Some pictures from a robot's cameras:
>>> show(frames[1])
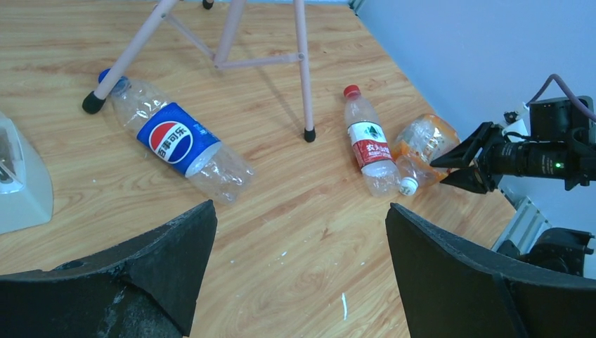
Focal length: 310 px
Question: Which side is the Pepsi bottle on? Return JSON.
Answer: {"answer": "left"}

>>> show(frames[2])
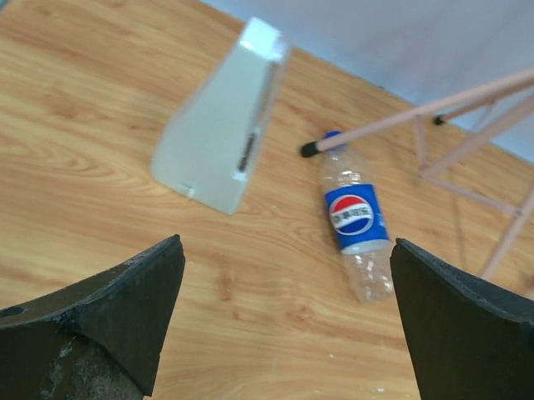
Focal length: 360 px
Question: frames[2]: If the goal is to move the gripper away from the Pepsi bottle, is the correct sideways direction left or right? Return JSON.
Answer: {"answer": "left"}

